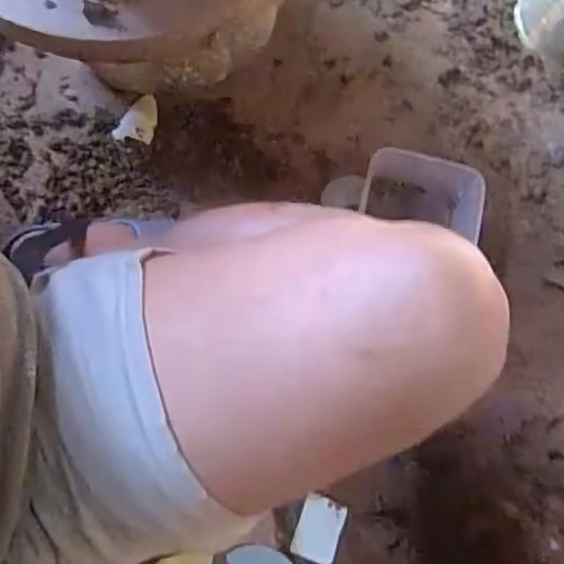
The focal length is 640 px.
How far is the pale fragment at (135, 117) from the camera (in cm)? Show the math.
Edge pixels: (146, 94), (146, 146)
Physical size: about 6.6 cm
Size in the image = 146 - 94 = 52 px
Depth = focal length * physical size / size in the image = 640 * 6.6 / 52 = 81.2 cm
